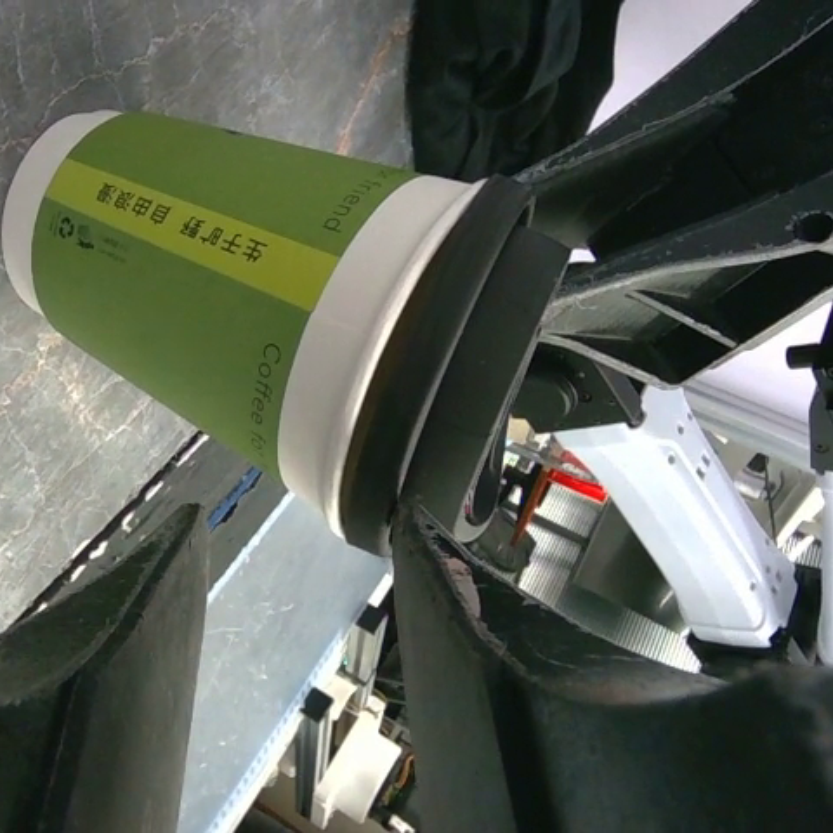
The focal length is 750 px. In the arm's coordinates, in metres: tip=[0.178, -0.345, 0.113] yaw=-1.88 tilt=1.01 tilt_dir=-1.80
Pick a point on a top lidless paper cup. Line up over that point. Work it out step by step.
Top lidless paper cup: at (221, 250)
Going straight down, the gripper lands at: (297, 512)
Gap right in the image ≈ 0.026 m (measured in the arm's xy plane; from this camera angle, the point appears left of the landing spot)
Gap up in the image ≈ 0.034 m
Image right, in the arm's axes = (cos(yaw), sin(yaw)) = (cos(-1.88), sin(-1.88)) = (-0.304, -0.953)
Image up, in the arm's axes = (-sin(yaw), cos(yaw)) = (0.953, -0.304)
Move = gap right × image right + gap up × image up = 0.026 × (-0.304, -0.953) + 0.034 × (0.953, -0.304) = (0.024, -0.035) m
New position = tip + move = (0.178, -0.345) + (0.024, -0.035) = (0.202, -0.380) m
Length of the move = √(0.024² + (-0.035)²) = 0.042 m
Lined up before moving (within 0.02 m)? 0.042 ≥ 0.02, so no
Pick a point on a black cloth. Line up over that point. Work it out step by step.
Black cloth: at (507, 56)
Going straight down, the gripper lands at: (297, 512)
Gap right in the image ≈ 0.272 m
Gap up in the image ≈ -0.012 m (measured in the arm's xy plane; from this camera angle, the point appears above the landing spot)
Image right, in the arm's axes = (cos(yaw), sin(yaw)) = (cos(-1.88), sin(-1.88)) = (-0.304, -0.953)
Image up, in the arm's axes = (-sin(yaw), cos(yaw)) = (0.953, -0.304)
Move = gap right × image right + gap up × image up = 0.272 × (-0.304, -0.953) + (-0.012) × (0.953, -0.304) = (-0.094, -0.256) m
New position = tip + move = (0.178, -0.345) + (-0.094, -0.256) = (0.084, -0.601) m
Length of the move = √((-0.094)² + (-0.256)²) = 0.273 m
Lined up before moving (within 0.02 m)? 0.273 ≥ 0.02, so no
